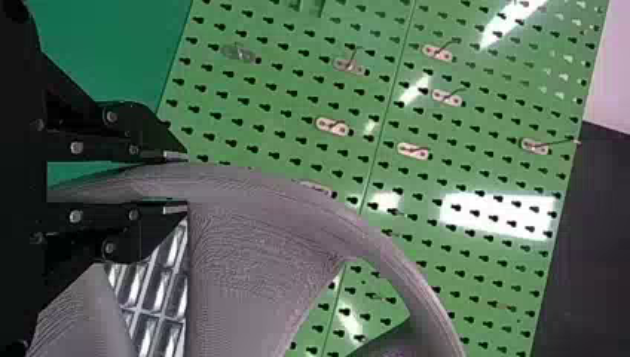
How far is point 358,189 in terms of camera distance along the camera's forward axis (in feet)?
2.410

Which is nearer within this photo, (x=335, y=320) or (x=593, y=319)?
(x=335, y=320)

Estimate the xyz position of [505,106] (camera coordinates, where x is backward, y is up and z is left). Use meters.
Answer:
(-0.780, 0.182, -0.470)

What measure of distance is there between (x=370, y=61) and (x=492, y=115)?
12.80 inches

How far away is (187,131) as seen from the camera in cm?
72.1

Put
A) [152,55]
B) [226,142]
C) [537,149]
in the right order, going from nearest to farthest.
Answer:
[152,55]
[226,142]
[537,149]

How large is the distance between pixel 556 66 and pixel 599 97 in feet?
0.580

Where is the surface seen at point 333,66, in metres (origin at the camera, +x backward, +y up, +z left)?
(-0.742, 0.265, -0.045)

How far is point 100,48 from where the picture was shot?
469 mm

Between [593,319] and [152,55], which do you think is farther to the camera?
[593,319]

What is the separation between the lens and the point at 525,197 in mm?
774

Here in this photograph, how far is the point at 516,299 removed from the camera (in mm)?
762

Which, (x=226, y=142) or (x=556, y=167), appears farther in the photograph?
(x=556, y=167)

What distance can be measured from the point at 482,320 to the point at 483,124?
0.467 m

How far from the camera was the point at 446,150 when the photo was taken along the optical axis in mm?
759

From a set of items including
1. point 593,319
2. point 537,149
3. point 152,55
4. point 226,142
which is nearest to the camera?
point 152,55

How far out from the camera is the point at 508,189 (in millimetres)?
771

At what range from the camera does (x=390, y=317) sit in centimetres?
72.9

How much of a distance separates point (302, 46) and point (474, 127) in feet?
1.490

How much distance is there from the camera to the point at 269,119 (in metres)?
0.721

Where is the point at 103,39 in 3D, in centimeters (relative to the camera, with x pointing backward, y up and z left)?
(-47.3, 21.0, 31.4)

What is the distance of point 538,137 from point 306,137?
0.574 metres

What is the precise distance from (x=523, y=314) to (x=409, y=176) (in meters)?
0.435
